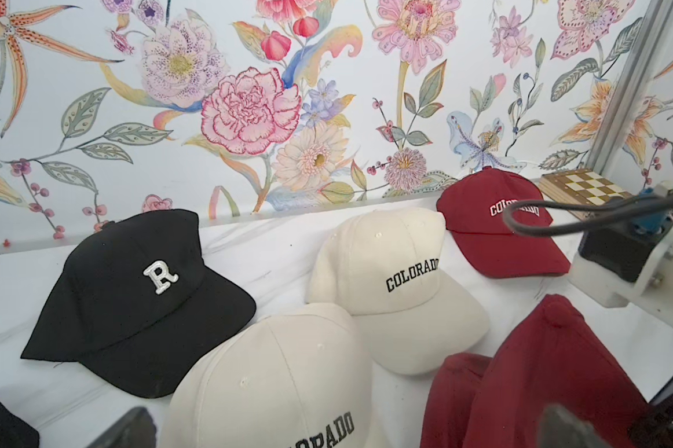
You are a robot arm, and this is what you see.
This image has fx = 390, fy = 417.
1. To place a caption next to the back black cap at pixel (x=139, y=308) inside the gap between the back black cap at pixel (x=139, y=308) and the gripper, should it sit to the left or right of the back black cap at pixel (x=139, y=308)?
Right
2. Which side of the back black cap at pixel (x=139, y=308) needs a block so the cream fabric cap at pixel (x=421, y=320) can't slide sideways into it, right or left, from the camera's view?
Right
